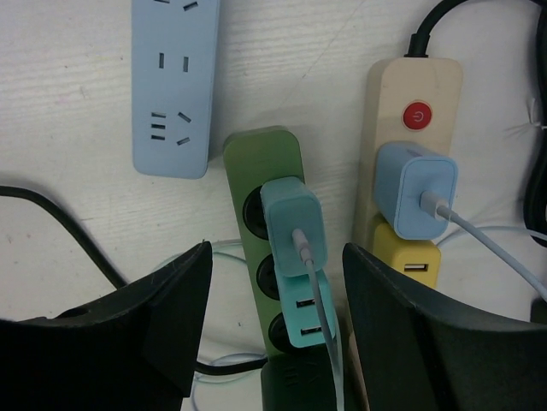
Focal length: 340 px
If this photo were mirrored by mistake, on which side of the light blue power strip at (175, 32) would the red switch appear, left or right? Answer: left
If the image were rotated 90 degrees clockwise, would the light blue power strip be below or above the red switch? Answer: above
